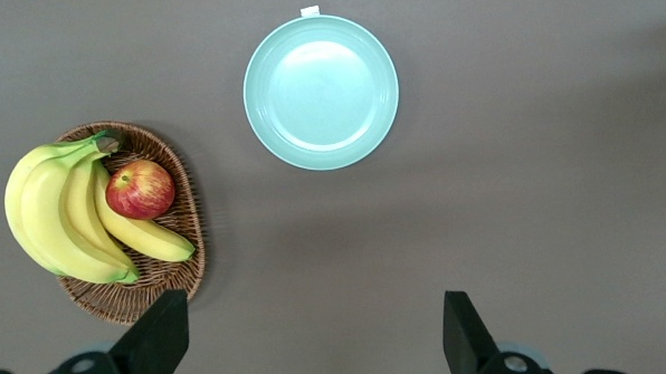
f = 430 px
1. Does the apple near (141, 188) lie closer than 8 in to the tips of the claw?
no
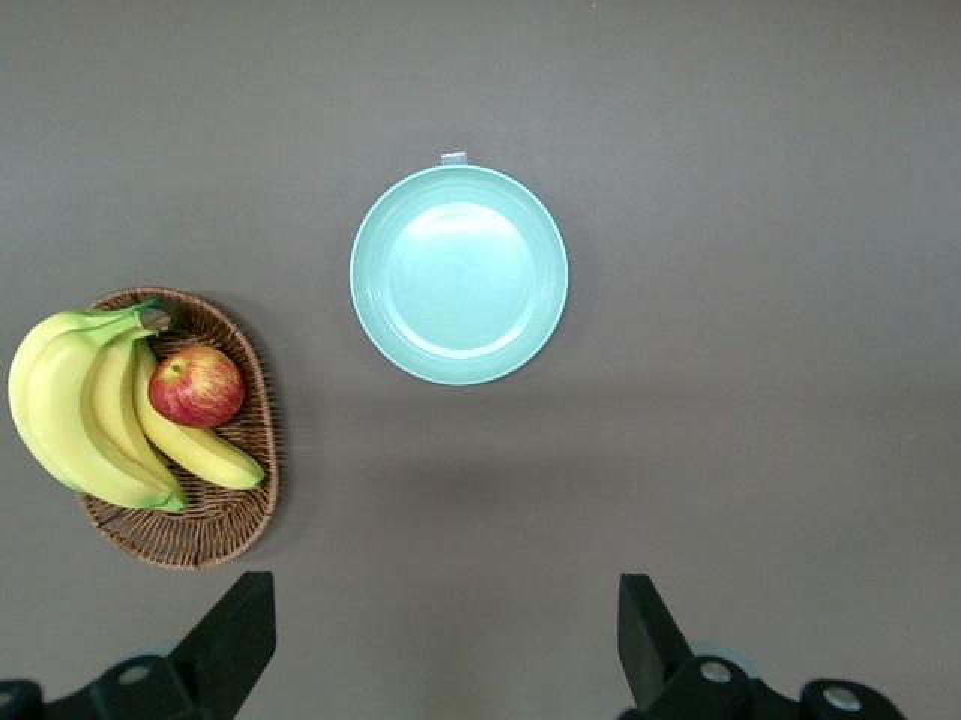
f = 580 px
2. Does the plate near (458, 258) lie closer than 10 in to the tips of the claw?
no
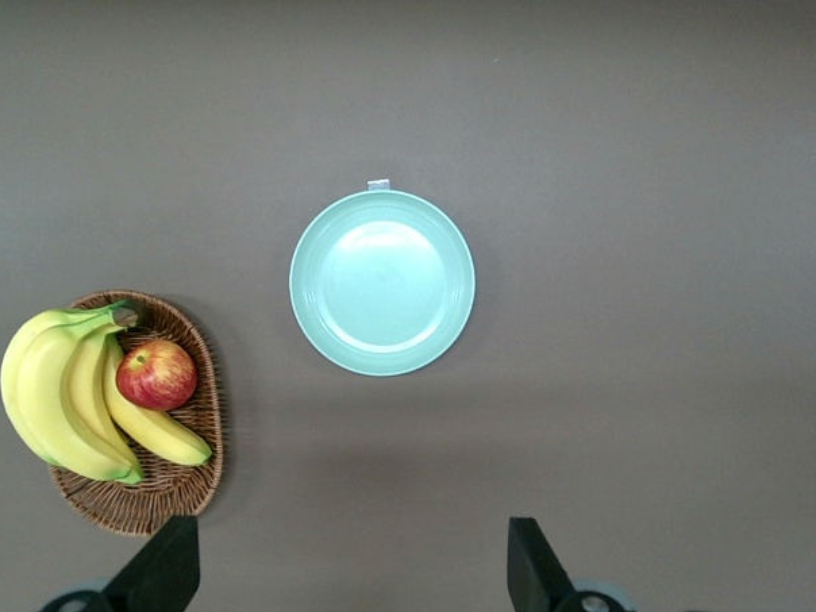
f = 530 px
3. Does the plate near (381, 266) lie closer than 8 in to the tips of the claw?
no
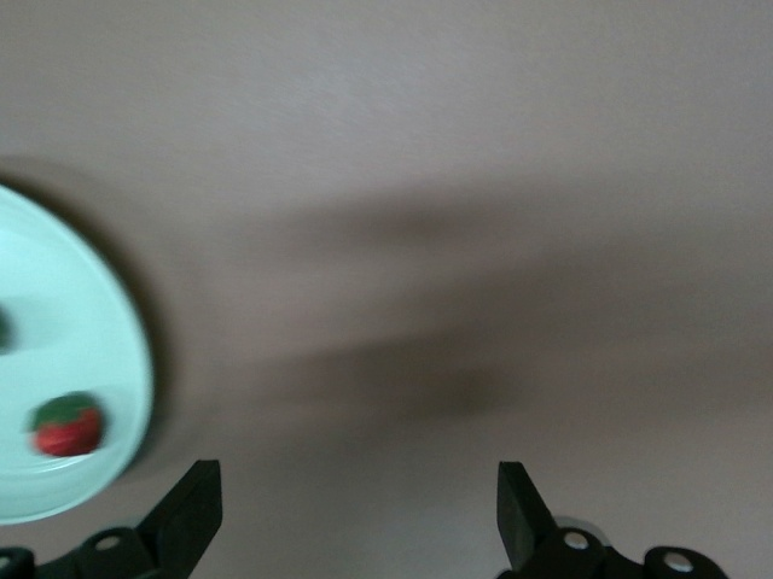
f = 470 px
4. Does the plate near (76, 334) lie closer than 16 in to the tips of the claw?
yes
